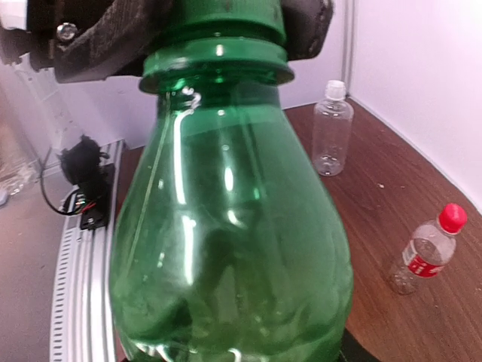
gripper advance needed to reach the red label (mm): 122
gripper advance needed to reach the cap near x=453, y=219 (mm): 108
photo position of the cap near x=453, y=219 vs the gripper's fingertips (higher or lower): higher
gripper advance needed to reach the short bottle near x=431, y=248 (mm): 119
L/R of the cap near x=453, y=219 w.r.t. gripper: right
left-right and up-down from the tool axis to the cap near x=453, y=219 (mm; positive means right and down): [216, 33]
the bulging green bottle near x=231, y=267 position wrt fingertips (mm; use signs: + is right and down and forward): [-4, -51, -25]
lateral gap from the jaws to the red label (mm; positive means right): 212
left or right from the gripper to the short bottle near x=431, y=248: right
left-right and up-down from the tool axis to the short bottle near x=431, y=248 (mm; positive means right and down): [212, 79]
